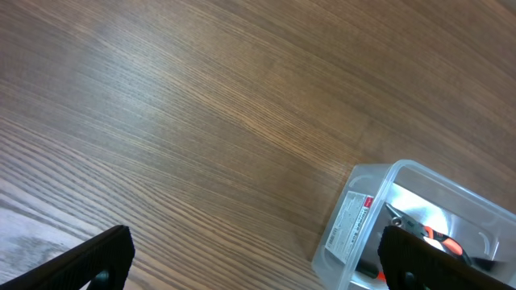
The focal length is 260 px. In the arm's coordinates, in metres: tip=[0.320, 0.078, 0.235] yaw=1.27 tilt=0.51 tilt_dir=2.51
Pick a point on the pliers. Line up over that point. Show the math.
Pliers: at (401, 220)
Spot straight below the gripper: (223, 175)
Error right in the picture ≈ 0.262 m
Error up in the picture ≈ -0.067 m
Picture right, in the arm's axes = (cos(yaw), sin(yaw)) = (cos(1.27), sin(1.27)) = (0.296, 0.955)
Picture up, in the arm's axes = (-sin(yaw), cos(yaw)) = (-0.955, 0.296)
Move = error right × picture right + error up × picture up = 0.262 × (0.296, 0.955) + (-0.067) × (-0.955, 0.296) = (0.142, 0.230) m
Target = tip + move = (0.320, 0.078) + (0.142, 0.230) = (0.462, 0.308) m
Distance to move = √(0.142² + 0.230²) = 0.270 m
Lined up before moving (within 0.02 m)? 0.270 ≥ 0.02, so no
